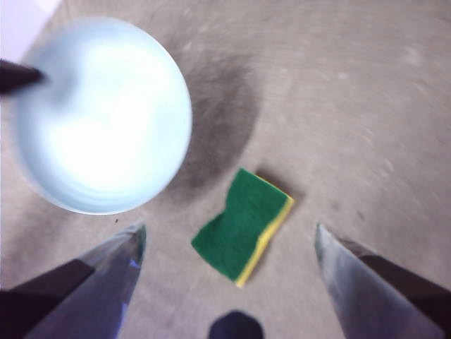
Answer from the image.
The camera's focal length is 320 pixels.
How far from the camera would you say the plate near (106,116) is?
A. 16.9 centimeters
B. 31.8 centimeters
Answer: B
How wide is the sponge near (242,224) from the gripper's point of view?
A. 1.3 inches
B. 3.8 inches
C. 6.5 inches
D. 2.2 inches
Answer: D
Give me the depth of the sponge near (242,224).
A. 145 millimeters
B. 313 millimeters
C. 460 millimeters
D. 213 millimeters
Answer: B
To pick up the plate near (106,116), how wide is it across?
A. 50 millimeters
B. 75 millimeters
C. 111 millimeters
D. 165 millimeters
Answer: D
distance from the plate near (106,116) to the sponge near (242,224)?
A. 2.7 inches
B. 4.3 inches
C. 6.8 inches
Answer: C
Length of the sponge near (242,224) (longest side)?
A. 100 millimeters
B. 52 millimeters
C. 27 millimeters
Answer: A
